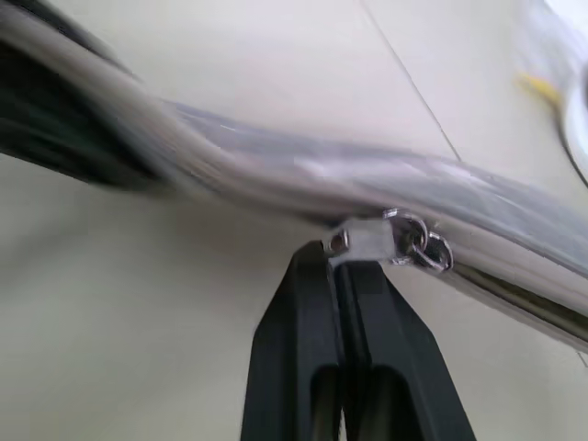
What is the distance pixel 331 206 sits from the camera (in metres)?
0.082

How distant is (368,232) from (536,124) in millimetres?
330

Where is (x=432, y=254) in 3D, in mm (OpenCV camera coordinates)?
(31, 7, 78)

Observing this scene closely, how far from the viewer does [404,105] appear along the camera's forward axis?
0.258 meters

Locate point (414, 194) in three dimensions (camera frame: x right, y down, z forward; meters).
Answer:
(0.029, -0.006, 0.085)

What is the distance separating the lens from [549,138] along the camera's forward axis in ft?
1.047

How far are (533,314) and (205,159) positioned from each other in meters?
0.084

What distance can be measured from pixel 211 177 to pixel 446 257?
54 millimetres

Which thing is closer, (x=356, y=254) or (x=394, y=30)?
(x=356, y=254)

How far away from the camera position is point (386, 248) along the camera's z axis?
0.075 metres

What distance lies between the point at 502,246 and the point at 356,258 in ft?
0.113

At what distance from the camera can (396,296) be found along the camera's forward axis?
0.228 feet

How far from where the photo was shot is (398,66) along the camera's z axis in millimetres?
276

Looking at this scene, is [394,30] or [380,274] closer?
[380,274]

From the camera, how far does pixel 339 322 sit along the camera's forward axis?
0.066m

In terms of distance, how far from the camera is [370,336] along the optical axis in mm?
61

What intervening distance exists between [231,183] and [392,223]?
3.6 centimetres

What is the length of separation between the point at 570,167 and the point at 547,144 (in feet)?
0.090

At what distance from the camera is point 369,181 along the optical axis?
8.3 centimetres

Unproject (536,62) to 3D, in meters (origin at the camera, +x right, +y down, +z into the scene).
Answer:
(0.257, -0.164, 0.374)
